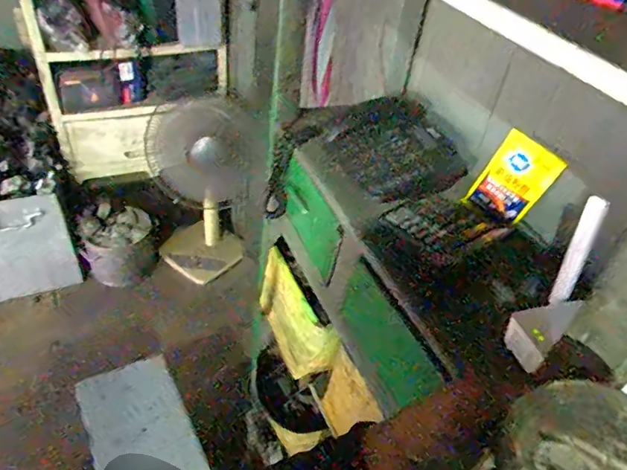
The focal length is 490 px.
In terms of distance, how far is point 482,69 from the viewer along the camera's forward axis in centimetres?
88.1

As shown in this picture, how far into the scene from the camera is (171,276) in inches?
81.34

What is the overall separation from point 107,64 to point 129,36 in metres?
0.16

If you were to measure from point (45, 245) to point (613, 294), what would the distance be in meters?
2.01

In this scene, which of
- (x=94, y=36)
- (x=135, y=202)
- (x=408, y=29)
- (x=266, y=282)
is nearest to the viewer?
(x=408, y=29)

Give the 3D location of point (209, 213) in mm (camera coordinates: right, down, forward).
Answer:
(-410, -84, 1945)

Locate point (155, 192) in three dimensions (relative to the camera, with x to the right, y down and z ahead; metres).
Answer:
(-0.643, -0.171, 2.002)

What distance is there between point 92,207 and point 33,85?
515 millimetres

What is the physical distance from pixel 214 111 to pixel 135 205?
1.804 feet

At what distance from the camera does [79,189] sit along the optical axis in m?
1.82

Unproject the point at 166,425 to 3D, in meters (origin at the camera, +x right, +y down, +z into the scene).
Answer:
(-0.359, 0.466, 1.201)

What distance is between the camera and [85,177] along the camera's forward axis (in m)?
1.97

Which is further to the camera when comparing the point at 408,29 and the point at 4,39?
the point at 4,39

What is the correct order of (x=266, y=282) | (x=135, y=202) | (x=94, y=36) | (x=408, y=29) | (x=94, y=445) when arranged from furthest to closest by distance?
1. (x=135, y=202)
2. (x=94, y=36)
3. (x=94, y=445)
4. (x=266, y=282)
5. (x=408, y=29)

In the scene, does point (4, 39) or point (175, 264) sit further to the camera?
point (175, 264)

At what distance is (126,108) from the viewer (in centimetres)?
183.8

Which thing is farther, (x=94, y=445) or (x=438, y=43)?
(x=94, y=445)

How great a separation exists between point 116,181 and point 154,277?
0.42m

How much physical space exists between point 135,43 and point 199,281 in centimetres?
90.7

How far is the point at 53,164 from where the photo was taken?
68.87 inches

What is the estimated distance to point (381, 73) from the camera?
0.90 metres

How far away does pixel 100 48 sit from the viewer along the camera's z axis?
1.66m

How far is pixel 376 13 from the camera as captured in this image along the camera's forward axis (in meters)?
0.84
